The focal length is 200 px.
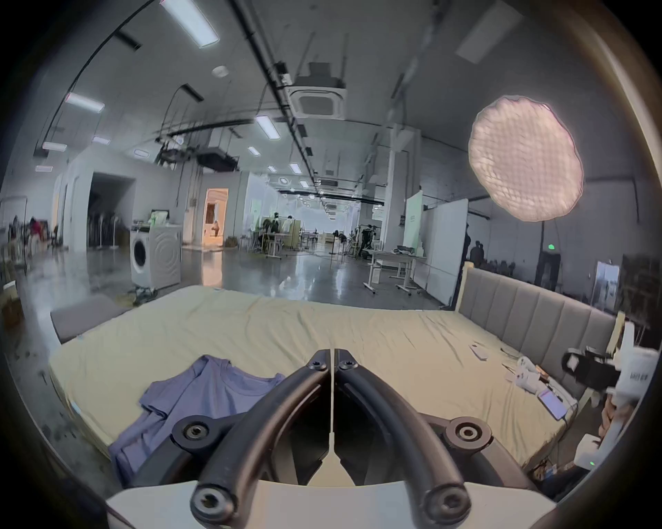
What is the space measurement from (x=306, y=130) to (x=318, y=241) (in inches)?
178.05

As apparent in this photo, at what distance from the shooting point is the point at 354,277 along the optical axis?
14.837ft

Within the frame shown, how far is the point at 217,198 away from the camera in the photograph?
649.9 centimetres

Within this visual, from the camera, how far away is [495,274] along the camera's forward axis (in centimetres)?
95.0

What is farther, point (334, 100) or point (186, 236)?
point (186, 236)

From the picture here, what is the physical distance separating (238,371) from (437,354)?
2.544 feet

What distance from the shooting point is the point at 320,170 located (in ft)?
25.393

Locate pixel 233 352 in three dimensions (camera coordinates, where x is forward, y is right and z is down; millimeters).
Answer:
(591, -344, 306)

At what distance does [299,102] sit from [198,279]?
3.601 metres

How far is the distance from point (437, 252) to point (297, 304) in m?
3.167

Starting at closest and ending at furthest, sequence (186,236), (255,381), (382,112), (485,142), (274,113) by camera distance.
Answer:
(255,381)
(485,142)
(274,113)
(382,112)
(186,236)

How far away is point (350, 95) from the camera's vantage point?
435.0cm

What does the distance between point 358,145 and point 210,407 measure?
8.595m

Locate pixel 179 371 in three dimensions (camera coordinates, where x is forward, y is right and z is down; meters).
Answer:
(0.419, -0.462, 0.322)

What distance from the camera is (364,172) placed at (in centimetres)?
768.0

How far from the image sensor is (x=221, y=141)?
5631 mm

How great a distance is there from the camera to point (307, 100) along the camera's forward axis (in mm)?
2607

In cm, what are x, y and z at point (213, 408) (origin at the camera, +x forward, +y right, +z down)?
(34.4, -29.2, 35.6)

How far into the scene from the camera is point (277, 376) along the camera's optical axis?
51.8 centimetres

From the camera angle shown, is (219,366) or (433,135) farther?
(433,135)

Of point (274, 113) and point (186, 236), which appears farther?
point (186, 236)

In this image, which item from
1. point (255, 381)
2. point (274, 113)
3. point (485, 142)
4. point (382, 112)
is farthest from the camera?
point (382, 112)

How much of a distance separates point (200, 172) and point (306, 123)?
454.7 cm
